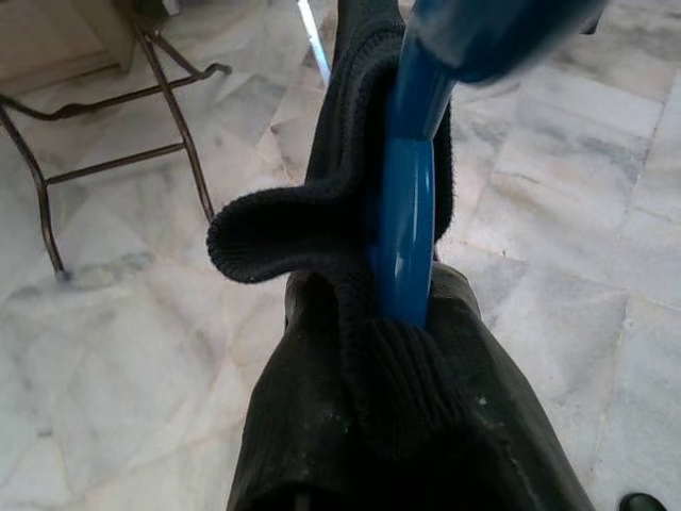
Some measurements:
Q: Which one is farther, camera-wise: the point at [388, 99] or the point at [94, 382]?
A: the point at [94, 382]
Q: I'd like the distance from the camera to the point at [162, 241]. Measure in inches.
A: roughly 40.3 in
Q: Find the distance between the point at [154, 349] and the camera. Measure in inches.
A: roughly 35.2 in
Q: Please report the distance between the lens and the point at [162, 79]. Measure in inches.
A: roughly 34.8 in
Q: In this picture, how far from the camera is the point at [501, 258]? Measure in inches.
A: roughly 33.6 in
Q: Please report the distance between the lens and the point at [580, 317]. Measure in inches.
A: roughly 30.5 in
